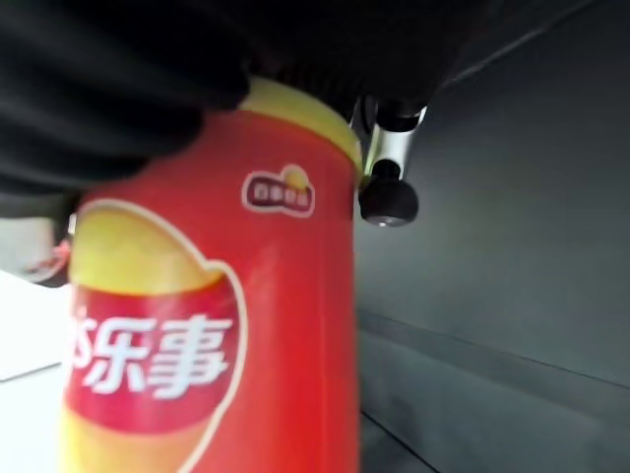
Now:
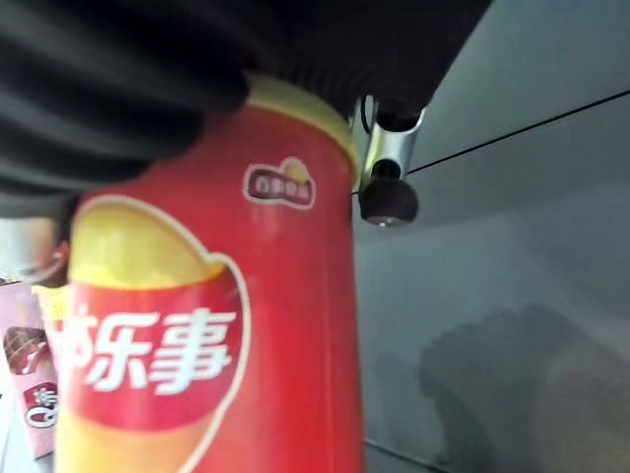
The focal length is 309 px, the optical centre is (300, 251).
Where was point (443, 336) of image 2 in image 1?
[481, 456]
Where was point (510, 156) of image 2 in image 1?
[524, 394]
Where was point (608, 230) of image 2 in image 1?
[561, 460]
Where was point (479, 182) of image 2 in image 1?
[508, 395]
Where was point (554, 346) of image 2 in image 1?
out of view
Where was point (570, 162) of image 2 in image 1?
[550, 418]
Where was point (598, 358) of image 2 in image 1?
out of view
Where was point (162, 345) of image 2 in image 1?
moved
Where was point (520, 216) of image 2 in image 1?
[525, 425]
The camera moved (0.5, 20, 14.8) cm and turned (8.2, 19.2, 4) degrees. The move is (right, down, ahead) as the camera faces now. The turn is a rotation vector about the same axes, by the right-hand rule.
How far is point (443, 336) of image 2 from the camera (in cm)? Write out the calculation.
In image 1: (481, 456)
Lens distortion: small
Without the rotation = (481, 456) rotated by (-8.2, -19.2, -4) degrees = (386, 482)
Shift in y = 482 - 336 = 146 px
Pixels from centre = 482 - 251 = 231 px
Depth = (focal length * move down - pixels from centre * move ahead) / shift = (309 * 20 - 231 * 14.8) / 146 = (6180 - 3418.8) / 146 = 2761.2 / 146 = 18.9 cm
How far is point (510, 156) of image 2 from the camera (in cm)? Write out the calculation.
In image 1: (524, 394)
Lens distortion: small
Without the rotation = (524, 394) rotated by (-8.2, -19.2, -4) degrees = (412, 411)
Shift in y = 411 - 156 = 255 px
Pixels from centre = 411 - 251 = 160 px
Depth = (focal length * move down - pixels from centre * move ahead) / shift = (309 * 20 - 160 * 14.8) / 255 = (6180 - 2368) / 255 = 3812 / 255 = 14.9 cm
